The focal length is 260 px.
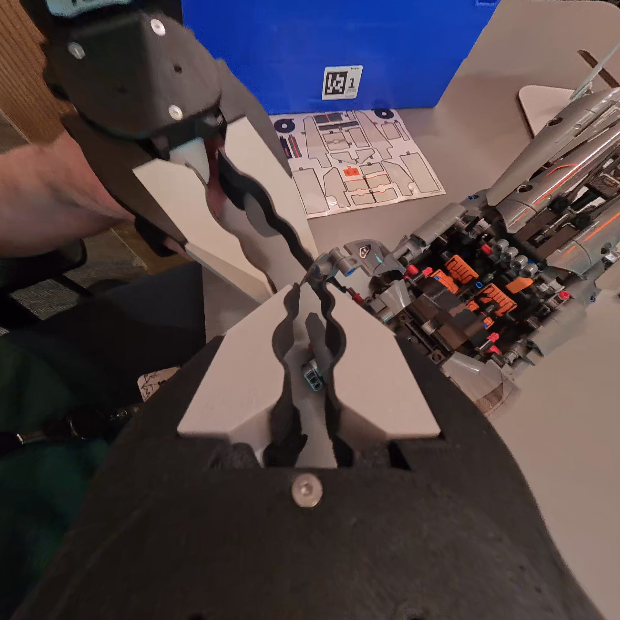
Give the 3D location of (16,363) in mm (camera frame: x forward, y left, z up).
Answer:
(268, 303, -55)

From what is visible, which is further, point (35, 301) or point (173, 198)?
point (35, 301)

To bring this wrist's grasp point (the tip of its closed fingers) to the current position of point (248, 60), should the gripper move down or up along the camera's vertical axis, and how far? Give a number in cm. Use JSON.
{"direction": "up", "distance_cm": 21.6}

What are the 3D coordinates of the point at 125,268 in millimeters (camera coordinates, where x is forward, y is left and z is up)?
(1118, 794, 178)

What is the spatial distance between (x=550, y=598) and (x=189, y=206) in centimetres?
16.5

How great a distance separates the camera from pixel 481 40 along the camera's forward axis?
39.6 centimetres

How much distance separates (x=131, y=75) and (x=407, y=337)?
0.670 ft

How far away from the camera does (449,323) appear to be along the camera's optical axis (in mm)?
172

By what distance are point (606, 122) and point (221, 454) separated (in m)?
0.30

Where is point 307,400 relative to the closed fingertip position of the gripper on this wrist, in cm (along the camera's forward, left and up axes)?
(3.6, 0.2, -8.0)

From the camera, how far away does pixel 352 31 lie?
0.771 ft

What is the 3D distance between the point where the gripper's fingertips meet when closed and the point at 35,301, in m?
1.42

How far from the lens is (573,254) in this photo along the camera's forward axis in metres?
0.17

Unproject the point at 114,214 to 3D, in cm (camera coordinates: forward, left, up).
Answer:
(17.4, 13.1, 6.4)

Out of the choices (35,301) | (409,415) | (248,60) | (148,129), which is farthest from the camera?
(35,301)

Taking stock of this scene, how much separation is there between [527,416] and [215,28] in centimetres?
39.5

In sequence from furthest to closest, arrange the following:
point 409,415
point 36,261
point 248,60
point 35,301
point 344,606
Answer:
point 35,301
point 36,261
point 248,60
point 409,415
point 344,606

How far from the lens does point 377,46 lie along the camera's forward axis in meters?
0.25

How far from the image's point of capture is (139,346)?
1.128 ft

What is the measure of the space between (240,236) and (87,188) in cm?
10.6

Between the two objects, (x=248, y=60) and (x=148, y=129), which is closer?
(x=148, y=129)

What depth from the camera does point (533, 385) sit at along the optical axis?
20.4 centimetres

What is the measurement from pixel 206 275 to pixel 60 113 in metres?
0.45

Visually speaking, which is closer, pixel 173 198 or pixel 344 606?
pixel 344 606

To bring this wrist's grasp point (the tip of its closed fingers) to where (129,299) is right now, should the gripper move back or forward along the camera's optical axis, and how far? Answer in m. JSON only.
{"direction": "forward", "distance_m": 0.232}

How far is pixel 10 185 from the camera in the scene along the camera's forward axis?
183 mm

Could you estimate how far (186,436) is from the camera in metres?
0.06
